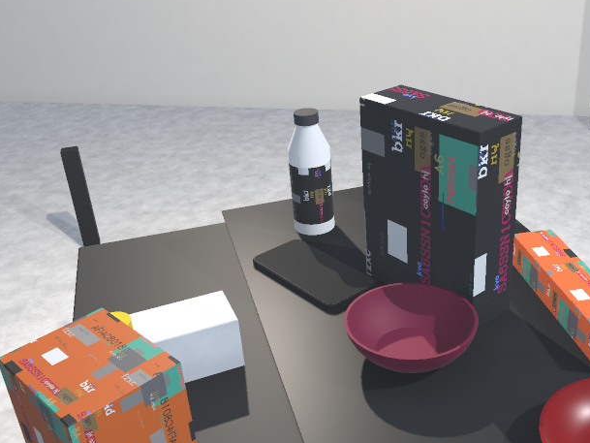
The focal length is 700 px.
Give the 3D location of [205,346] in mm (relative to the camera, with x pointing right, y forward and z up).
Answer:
(-82, 652, -115)

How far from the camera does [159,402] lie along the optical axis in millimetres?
414

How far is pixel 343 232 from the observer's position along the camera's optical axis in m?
0.900

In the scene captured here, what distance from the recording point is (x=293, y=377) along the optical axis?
651mm

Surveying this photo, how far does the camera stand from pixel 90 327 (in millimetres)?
457

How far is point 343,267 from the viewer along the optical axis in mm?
806

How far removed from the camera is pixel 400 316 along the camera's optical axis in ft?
2.304

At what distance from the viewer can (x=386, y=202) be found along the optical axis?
2.398 ft

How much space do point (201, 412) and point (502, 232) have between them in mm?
324

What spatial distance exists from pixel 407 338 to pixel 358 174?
2274 millimetres

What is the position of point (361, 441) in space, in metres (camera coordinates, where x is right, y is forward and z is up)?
(0.055, 0.570, -0.179)

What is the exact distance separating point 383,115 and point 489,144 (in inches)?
4.83

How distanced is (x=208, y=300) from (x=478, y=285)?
26.0 cm

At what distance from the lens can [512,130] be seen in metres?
0.621

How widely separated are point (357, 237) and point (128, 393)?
1.718 ft

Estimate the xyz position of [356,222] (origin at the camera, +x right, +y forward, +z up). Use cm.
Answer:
(8.0, 92.1, -0.1)

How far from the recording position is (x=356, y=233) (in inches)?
35.22
